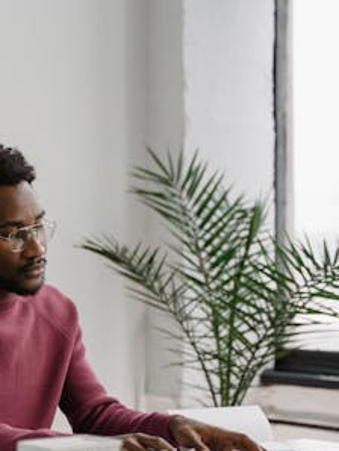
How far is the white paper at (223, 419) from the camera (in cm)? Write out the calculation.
Edge pixels: (171, 409), (271, 442)
Real size ≈ 23.1 cm
Size in pixels = √((271 − 171)² + (442 − 409)²) = 105 px
Focal length ≈ 1030 px
Distance = focal length × real size ÷ size in pixels = 1030 × 23.1 ÷ 105 = 226.6 cm
